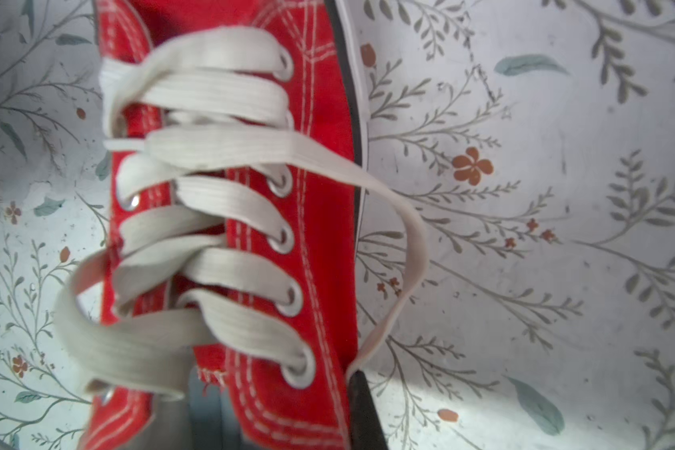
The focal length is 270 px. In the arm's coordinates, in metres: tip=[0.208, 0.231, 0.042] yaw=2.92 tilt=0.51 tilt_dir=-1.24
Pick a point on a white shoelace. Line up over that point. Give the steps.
White shoelace: at (198, 94)
Where the gripper would land: (366, 348)
Error right in the picture ≈ -0.031 m
Error up in the picture ≈ 0.085 m
Picture right, in the arm's axes = (cos(yaw), sin(yaw)) = (cos(2.92), sin(2.92)) = (-0.976, 0.220)
Picture up, in the arm's axes = (-sin(yaw), cos(yaw)) = (-0.220, -0.976)
Move = error right × picture right + error up × picture up = -0.031 × (-0.976, 0.220) + 0.085 × (-0.220, -0.976) = (0.012, -0.090) m
Goal = tip + move = (0.208, 0.231) + (0.012, -0.090) = (0.220, 0.141) m
Length of the move = √(0.012² + (-0.090)²) = 0.091 m
Lined up before moving (within 0.02 m)? 0.091 ≥ 0.02, so no
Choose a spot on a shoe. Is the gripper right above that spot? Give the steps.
Shoe: at (235, 114)
Where the gripper would land: (366, 348)
Error right in the picture ≈ -0.022 m
Error up in the picture ≈ 0.081 m
Picture right, in the arm's axes = (cos(yaw), sin(yaw)) = (cos(2.92), sin(2.92)) = (-0.976, 0.220)
Picture up, in the arm's axes = (-sin(yaw), cos(yaw)) = (-0.220, -0.976)
Move = error right × picture right + error up × picture up = -0.022 × (-0.976, 0.220) + 0.081 × (-0.220, -0.976) = (0.004, -0.084) m
Goal = tip + move = (0.208, 0.231) + (0.004, -0.084) = (0.212, 0.147) m
Length of the move = √(0.004² + (-0.084)²) = 0.084 m
Lined up (within 0.02 m)? 0.084 ≥ 0.02, so no
